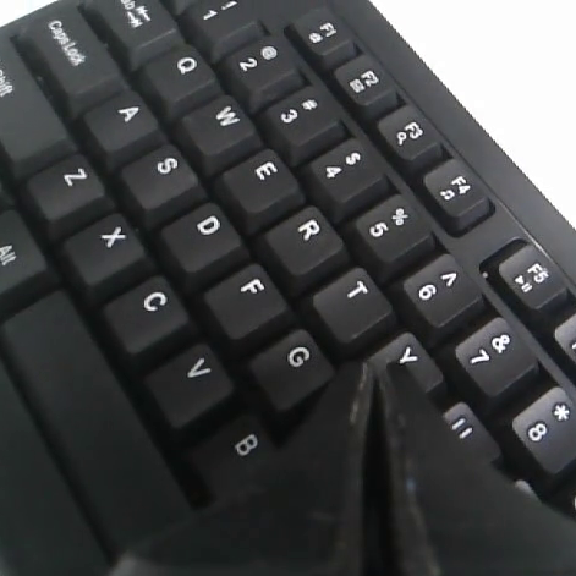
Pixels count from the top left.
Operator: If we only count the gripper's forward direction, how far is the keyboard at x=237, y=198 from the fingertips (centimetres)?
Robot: 3.9 cm more.
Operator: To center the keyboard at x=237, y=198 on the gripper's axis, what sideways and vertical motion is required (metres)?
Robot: You'd move 0.031 m left and 0.039 m up.
